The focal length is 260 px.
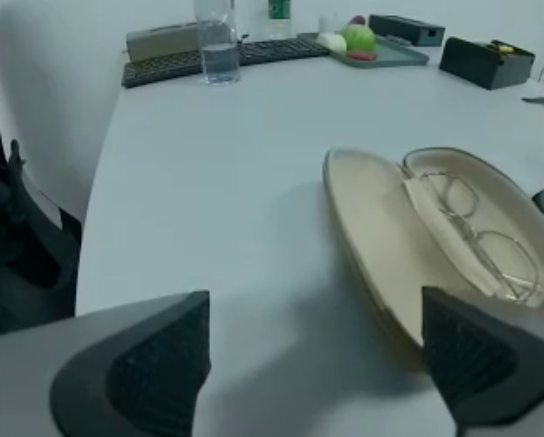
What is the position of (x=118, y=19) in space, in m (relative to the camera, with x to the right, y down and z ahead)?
(-0.420, -0.481, 0.521)

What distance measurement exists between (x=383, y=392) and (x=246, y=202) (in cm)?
16.4

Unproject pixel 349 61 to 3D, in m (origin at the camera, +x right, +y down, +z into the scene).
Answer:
(0.153, -0.322, 0.460)

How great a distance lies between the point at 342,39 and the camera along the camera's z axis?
0.526 m

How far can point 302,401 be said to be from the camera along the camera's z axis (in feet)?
0.407

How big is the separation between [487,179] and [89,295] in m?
0.310

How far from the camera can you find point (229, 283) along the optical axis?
173 mm

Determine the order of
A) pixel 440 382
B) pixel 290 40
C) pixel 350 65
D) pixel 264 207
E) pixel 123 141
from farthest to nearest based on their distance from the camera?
pixel 290 40 → pixel 350 65 → pixel 123 141 → pixel 264 207 → pixel 440 382

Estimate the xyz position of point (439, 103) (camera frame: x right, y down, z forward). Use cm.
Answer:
(26.9, -18.1, 34.0)

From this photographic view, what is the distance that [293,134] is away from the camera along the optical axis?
290mm

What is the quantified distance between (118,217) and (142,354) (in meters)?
0.188

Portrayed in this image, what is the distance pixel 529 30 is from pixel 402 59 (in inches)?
75.65

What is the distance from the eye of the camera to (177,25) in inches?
22.38

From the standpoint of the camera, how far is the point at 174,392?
7.2cm

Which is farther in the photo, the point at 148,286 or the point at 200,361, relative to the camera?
the point at 148,286

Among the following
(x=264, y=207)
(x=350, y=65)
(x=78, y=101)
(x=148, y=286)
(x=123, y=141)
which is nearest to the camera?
(x=148, y=286)

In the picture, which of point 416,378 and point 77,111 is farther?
point 77,111

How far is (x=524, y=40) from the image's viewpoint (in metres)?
1.077

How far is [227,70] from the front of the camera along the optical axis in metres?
0.389

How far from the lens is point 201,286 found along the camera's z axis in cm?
17.2

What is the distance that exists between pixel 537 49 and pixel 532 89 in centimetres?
202.0

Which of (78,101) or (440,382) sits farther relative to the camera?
(78,101)

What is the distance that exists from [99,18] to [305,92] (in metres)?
0.599
